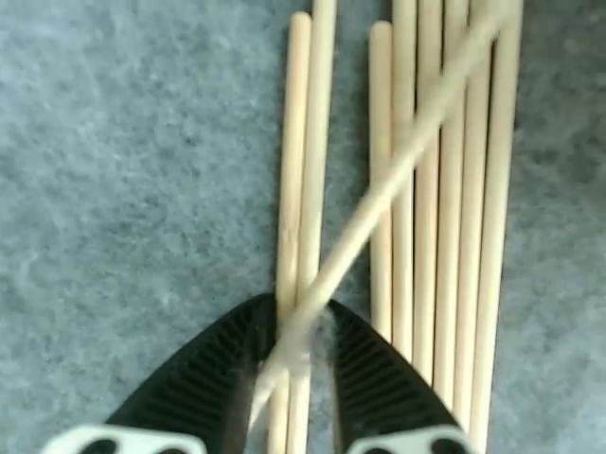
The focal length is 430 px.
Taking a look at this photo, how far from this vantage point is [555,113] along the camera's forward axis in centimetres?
11.1

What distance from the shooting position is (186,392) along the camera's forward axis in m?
0.09

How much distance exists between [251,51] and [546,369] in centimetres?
12.2

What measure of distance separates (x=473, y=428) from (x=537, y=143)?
84 mm

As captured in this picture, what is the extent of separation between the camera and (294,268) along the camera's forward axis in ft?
0.37

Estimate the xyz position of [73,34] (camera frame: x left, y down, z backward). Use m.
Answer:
(0.056, -0.045, -0.098)

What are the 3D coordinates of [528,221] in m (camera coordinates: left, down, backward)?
(-0.059, -0.002, -0.117)

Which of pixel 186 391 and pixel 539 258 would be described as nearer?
pixel 186 391

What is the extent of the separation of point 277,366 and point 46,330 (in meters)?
0.06

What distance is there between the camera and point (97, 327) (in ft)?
0.38

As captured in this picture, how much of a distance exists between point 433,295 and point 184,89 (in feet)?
0.28

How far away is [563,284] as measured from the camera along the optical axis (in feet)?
0.40

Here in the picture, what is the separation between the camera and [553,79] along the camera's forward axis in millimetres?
108

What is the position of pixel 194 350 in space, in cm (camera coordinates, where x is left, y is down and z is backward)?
(2.7, 2.8, -9.7)

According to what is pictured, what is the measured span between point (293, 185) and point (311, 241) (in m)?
0.01

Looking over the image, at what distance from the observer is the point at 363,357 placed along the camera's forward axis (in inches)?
3.87

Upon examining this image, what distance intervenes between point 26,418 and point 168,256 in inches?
2.52

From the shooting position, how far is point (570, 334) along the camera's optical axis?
126mm

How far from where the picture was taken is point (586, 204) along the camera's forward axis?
117 millimetres
